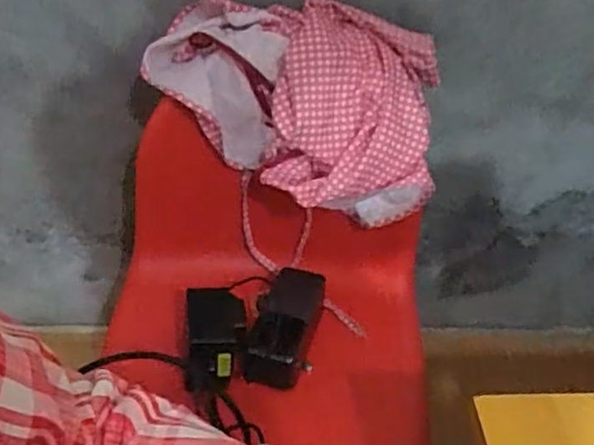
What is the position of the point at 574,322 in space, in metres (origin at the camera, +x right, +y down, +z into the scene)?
(0.472, 0.169, 1.114)

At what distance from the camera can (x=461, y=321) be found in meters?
1.100

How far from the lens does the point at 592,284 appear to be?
1038mm

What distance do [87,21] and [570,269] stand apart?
0.786 m

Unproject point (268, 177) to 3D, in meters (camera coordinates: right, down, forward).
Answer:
(-0.029, -0.047, 0.658)

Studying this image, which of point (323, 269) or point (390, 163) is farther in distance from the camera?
point (323, 269)

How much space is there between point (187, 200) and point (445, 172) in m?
0.362

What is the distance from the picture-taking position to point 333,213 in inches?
28.80

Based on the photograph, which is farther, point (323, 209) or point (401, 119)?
point (323, 209)

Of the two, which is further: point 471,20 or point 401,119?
point 471,20

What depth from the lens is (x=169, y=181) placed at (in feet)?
2.395

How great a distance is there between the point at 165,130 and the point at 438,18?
0.347 m

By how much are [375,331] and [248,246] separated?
178mm

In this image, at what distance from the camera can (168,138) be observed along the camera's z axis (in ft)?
2.253

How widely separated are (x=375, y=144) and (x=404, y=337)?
22.0 centimetres

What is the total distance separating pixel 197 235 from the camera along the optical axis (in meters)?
0.771

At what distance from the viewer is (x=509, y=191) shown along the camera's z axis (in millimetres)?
905

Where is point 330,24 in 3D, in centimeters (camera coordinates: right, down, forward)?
(3.6, -21.1, 67.5)

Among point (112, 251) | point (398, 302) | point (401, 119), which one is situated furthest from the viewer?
point (112, 251)

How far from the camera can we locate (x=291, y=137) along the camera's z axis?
2.080 feet

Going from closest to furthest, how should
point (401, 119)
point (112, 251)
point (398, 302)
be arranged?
point (401, 119) < point (398, 302) < point (112, 251)

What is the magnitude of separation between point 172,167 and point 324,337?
0.854ft

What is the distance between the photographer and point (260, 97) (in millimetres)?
670
